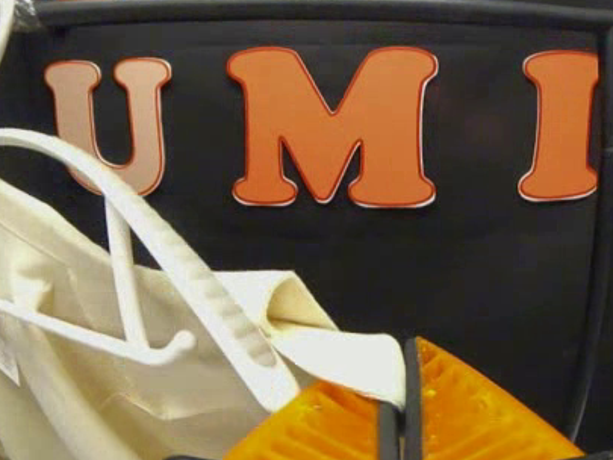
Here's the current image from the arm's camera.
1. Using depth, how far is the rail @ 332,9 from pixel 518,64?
597 millimeters
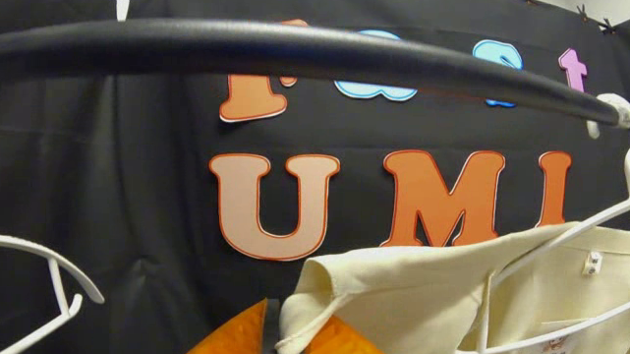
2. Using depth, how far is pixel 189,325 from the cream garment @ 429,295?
855 millimeters
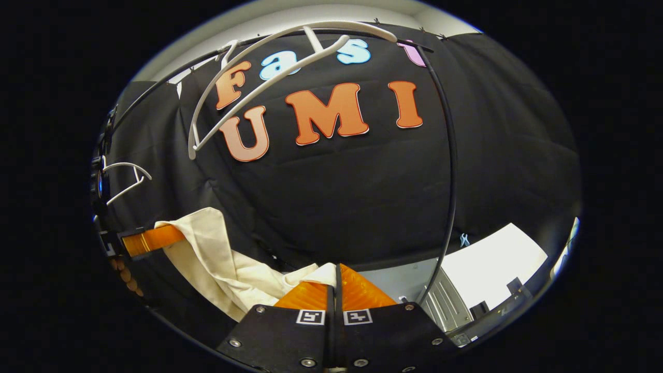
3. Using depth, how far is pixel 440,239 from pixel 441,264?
642 millimeters
